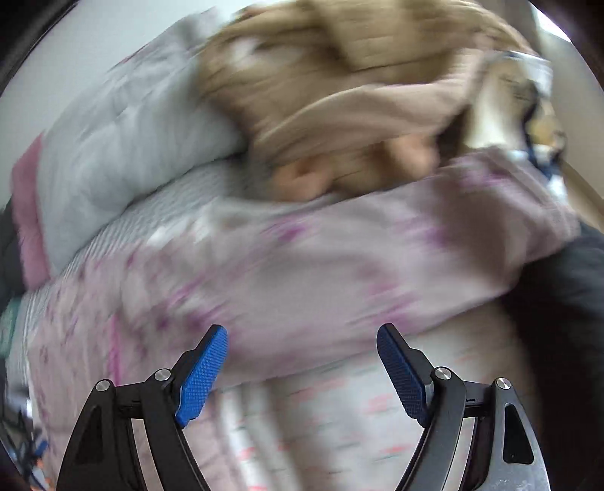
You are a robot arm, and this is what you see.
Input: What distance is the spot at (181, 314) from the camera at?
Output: approximately 8.7 inches
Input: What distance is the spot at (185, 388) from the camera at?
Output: approximately 2.4 inches
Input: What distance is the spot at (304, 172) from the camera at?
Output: approximately 11.9 inches
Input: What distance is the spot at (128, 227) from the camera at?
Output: approximately 17.4 inches
